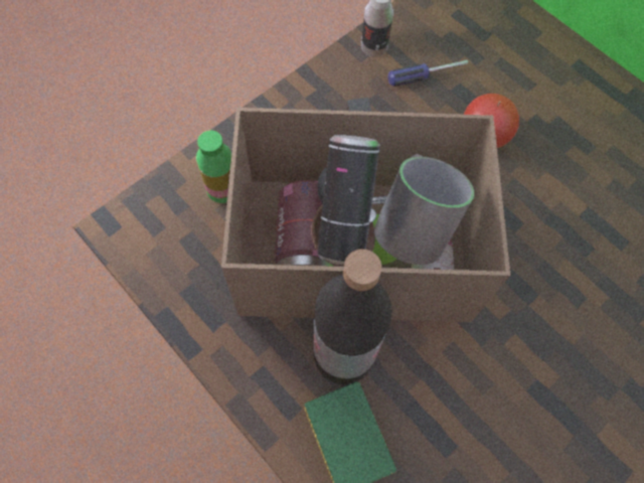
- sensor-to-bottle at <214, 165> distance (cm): 77.4
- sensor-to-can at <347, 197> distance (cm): 64.3
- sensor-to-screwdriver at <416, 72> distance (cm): 92.9
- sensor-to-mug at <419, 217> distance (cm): 66.5
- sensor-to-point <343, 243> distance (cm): 65.4
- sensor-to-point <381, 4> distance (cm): 87.7
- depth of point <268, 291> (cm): 70.4
